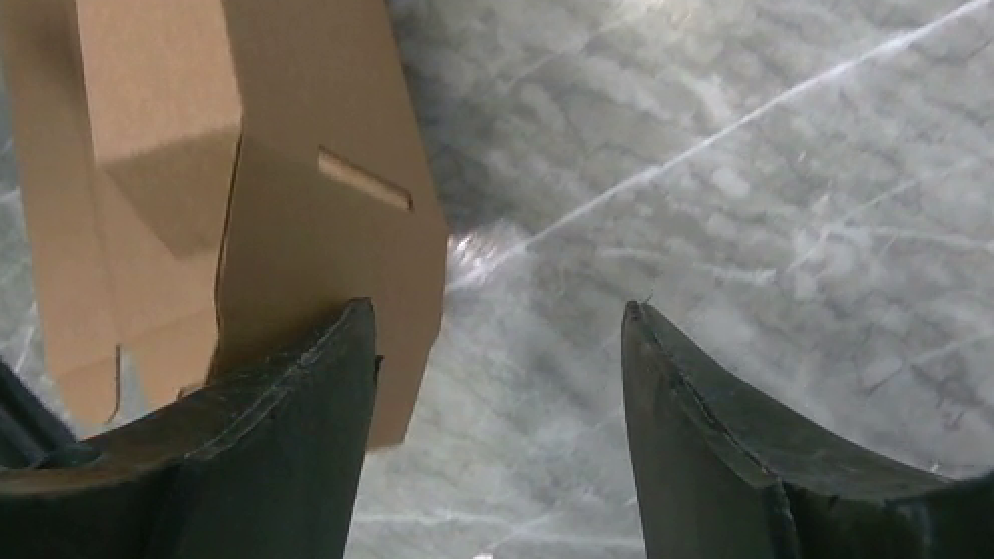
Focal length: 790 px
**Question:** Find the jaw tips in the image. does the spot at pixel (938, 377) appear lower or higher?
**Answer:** lower

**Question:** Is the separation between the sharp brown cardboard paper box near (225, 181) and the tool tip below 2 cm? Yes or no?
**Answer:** no

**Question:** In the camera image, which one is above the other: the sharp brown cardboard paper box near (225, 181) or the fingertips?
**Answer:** the sharp brown cardboard paper box near (225, 181)

